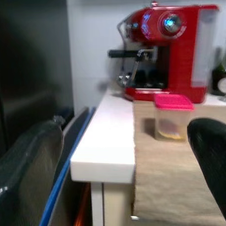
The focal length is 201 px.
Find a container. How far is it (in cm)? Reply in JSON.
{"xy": [172, 119], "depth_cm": 33.3}
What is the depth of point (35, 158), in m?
0.07
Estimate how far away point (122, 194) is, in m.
0.32
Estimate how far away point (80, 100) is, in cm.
83.8
